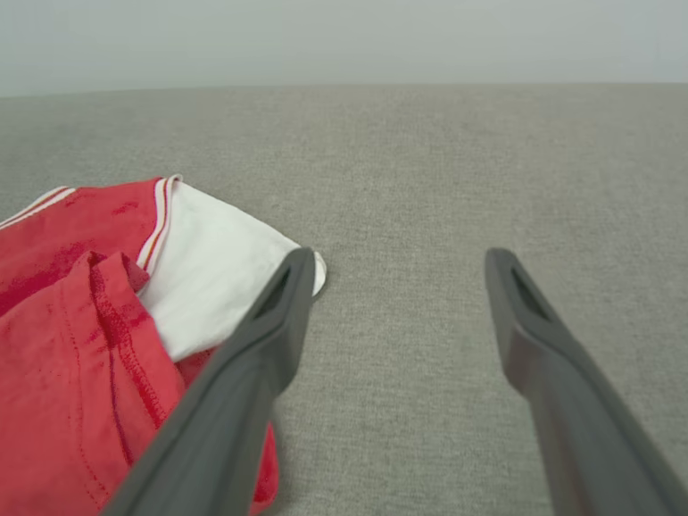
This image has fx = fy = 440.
> How far back from the lens is point (337, 264)?
A. 25.6 centimeters B. 12.9 centimeters
A
> How far back from the lens is point (541, 206)?
A. 55.7 centimeters B. 26.5 centimeters
B
> How far back from the lens is point (483, 436)?
A. 5.5 centimeters B. 10.2 centimeters C. 18.6 centimeters D. 3.0 centimeters
C
